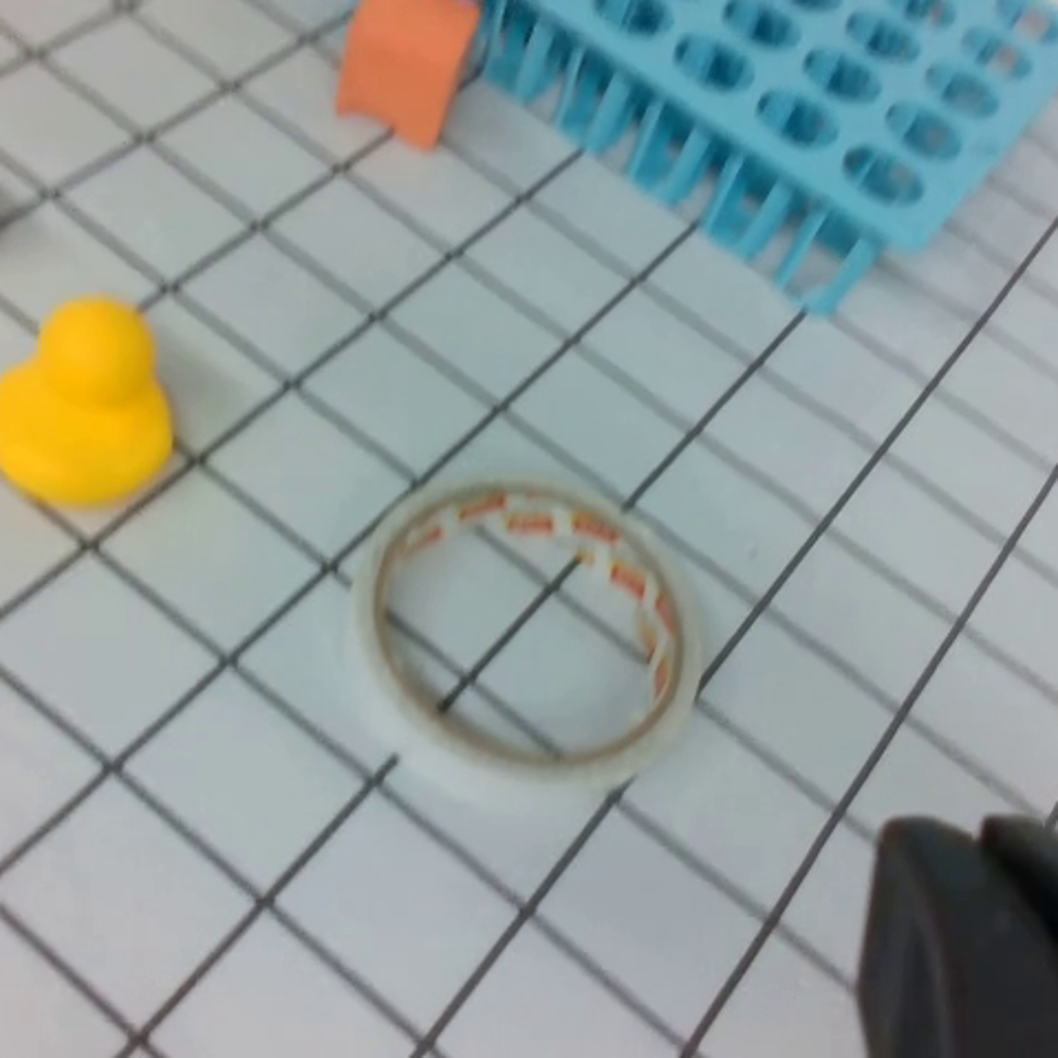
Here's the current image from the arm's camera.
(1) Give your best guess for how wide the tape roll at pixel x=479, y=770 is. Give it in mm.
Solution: 93 millimetres
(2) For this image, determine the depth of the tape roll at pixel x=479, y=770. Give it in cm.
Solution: 31.8 centimetres
